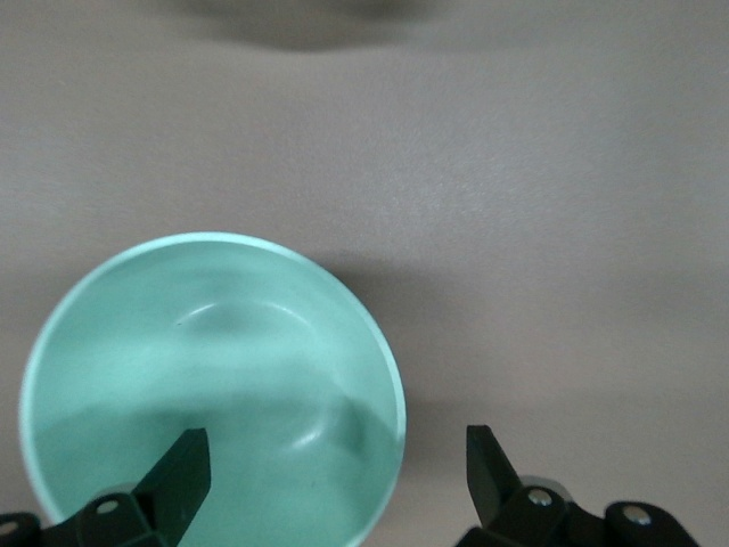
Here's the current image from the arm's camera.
[request] So how far is the green bowl at (215, 377) from the spot at pixel (234, 313)?
[reply] 3.1 centimetres
[request] Could you tell me how far apart the spot at pixel (658, 333) and the spot at pixel (129, 56) really are?
[reply] 26.3 centimetres
[request] How far from the camera would you say the green bowl at (215, 377) is?
[reply] 19.9 centimetres
